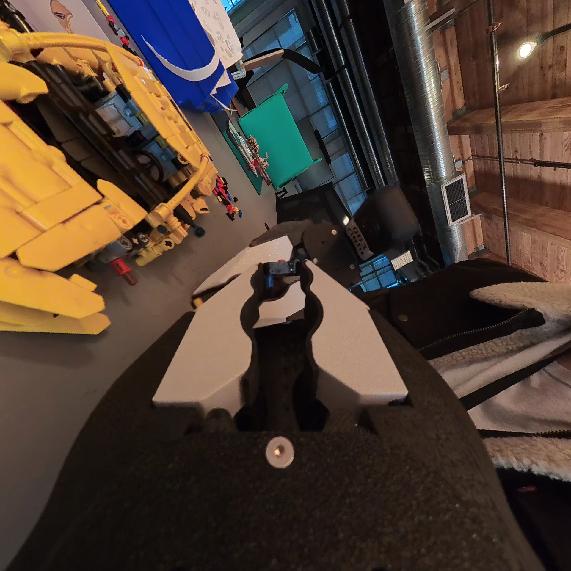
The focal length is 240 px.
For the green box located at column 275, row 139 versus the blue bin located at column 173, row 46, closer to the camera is the blue bin.
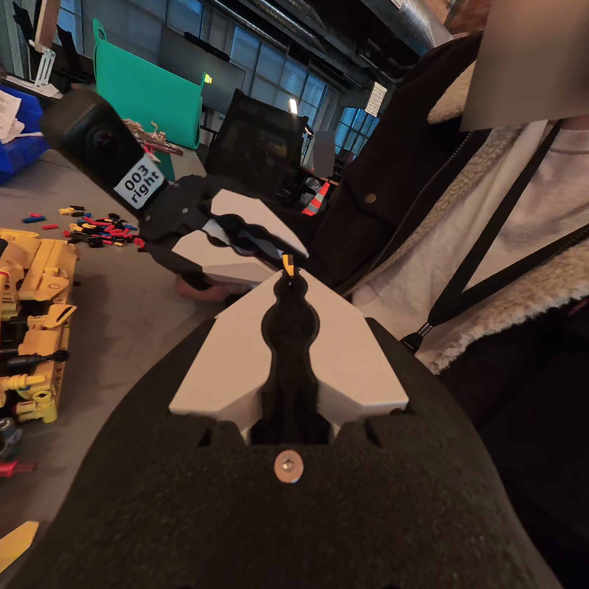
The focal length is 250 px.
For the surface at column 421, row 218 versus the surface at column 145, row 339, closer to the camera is the surface at column 145, row 339.
